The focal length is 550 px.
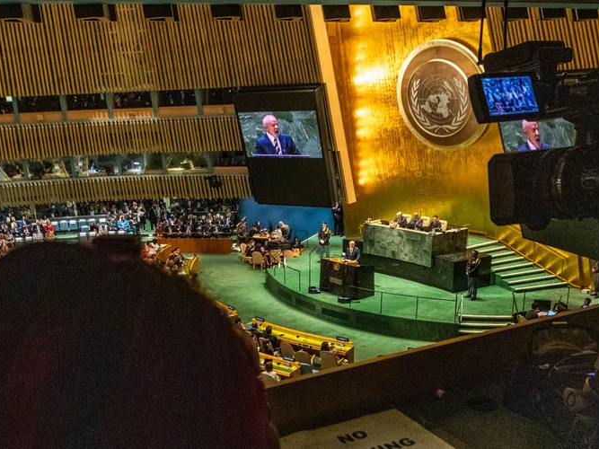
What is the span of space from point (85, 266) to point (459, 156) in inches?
595

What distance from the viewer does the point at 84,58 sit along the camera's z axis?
15.3m

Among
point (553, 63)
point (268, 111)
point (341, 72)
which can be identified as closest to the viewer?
point (553, 63)

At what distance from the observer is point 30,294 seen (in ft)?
1.76

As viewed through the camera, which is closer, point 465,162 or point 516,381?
point 516,381

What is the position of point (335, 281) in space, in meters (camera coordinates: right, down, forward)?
(0.86, 1.37, 13.31)

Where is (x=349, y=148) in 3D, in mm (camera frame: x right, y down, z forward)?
(1606, -2427, 17696)

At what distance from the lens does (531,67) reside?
9.39 ft

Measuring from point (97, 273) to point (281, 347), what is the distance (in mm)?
9440

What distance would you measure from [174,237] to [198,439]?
19.6m

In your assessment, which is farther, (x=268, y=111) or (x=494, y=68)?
(x=268, y=111)

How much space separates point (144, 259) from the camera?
0.60 metres

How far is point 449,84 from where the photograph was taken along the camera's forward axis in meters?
14.3

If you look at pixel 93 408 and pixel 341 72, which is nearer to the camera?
pixel 93 408

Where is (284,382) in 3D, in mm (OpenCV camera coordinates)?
(-50, 516, 1805)

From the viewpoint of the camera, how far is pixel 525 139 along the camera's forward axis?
1272 centimetres

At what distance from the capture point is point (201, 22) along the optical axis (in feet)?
48.6

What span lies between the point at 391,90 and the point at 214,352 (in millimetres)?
16258

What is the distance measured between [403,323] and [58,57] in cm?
1166

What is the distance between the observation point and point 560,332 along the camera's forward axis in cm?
226

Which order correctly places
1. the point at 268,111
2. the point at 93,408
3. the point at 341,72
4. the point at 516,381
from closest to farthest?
the point at 93,408 < the point at 516,381 < the point at 268,111 < the point at 341,72

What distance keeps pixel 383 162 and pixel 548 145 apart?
557cm

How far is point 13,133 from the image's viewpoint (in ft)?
54.9
